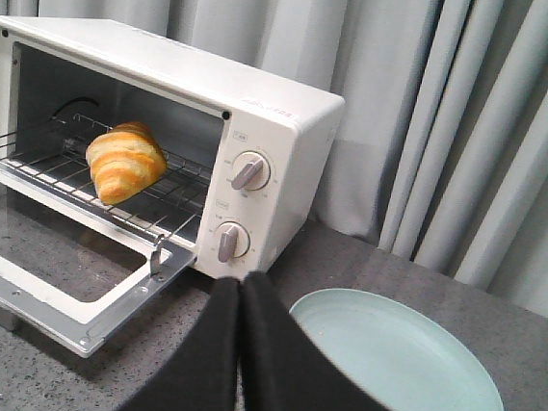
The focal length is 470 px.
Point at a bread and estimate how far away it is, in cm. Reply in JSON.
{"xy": [126, 162], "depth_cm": 48.9}
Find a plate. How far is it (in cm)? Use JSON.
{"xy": [394, 355], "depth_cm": 48.2}
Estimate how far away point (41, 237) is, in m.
0.517
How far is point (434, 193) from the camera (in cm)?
69.8
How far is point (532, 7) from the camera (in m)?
0.572
